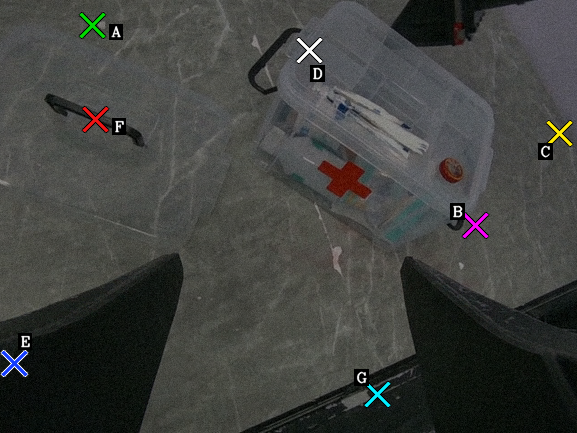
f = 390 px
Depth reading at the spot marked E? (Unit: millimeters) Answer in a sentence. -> Looking through the camera, the spot marked E is about 67 millimetres away.
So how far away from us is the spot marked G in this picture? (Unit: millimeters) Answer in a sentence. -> From the viewpoint of this photo, the spot marked G is 376 millimetres away.
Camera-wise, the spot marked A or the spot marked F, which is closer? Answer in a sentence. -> Comparing the spot marked A with the spot marked F, the nearer to the camera is the spot marked F.
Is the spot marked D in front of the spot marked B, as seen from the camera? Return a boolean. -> true
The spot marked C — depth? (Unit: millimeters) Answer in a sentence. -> The spot marked C appears at a camera distance of 697 millimetres.
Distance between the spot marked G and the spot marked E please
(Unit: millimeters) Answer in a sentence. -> The 3D distance between the spot marked G and the spot marked E comes to 368 millimetres.
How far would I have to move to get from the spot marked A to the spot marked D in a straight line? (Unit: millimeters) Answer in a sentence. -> distance from the spot marked A to the spot marked D is roughly 248 millimetres
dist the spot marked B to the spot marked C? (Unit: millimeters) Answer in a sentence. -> The real-world distance between the spot marked B and the spot marked C is approximately 350 millimetres.
